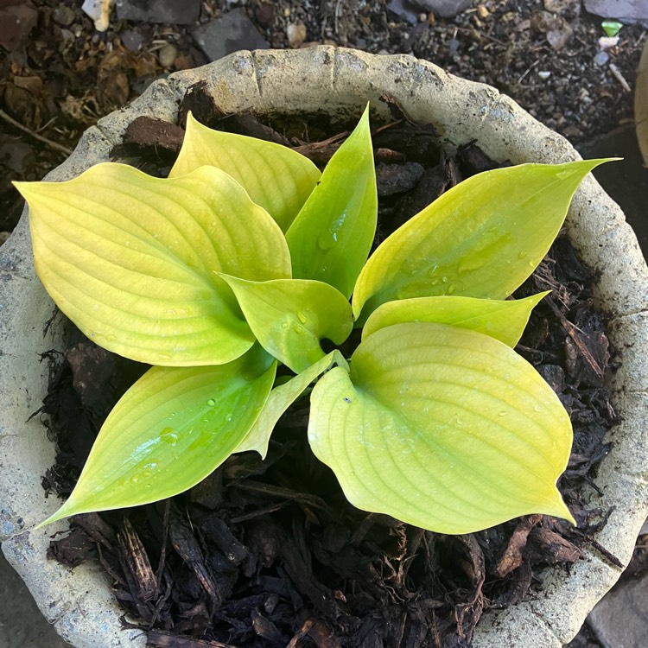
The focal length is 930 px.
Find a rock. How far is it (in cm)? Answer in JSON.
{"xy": [228, 35], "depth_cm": 71.0}
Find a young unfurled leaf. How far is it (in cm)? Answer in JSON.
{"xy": [154, 259], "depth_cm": 42.7}
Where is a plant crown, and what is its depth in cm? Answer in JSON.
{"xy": [289, 294], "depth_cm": 41.8}
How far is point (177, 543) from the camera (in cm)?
48.1
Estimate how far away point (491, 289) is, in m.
0.443
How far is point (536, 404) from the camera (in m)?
0.396
